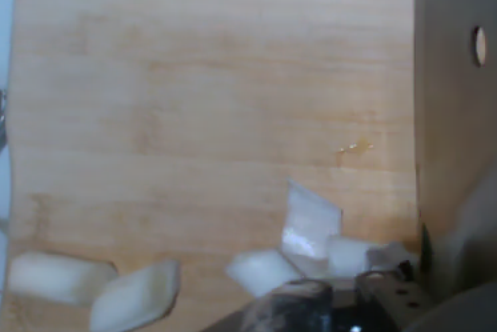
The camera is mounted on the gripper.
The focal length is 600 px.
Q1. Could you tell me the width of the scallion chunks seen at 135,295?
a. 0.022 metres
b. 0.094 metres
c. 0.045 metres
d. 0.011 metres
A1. a

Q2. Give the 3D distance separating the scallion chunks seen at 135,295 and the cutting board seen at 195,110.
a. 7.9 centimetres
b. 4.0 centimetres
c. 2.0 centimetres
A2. a

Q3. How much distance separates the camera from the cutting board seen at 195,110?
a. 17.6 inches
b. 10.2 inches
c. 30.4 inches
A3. b

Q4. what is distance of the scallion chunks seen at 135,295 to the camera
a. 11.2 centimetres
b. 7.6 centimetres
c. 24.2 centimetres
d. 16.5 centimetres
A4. c

